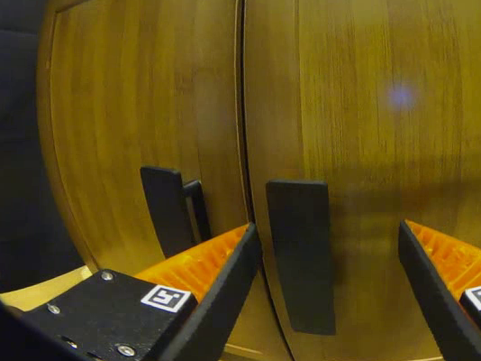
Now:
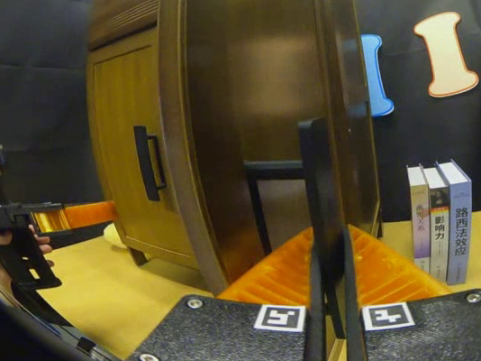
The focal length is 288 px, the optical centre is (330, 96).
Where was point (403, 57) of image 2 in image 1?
hidden
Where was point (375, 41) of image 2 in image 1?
hidden
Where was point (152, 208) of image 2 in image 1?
hidden
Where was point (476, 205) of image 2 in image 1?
out of view
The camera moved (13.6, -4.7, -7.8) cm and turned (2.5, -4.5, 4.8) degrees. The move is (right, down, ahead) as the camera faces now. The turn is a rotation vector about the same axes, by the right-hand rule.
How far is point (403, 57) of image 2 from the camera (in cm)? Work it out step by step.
Match in image 1: hidden, so can't triangulate
Depth by eye ≈ 91.6 cm
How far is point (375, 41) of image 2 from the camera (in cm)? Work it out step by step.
Match in image 1: hidden, so can't triangulate
Depth by eye ≈ 94.0 cm
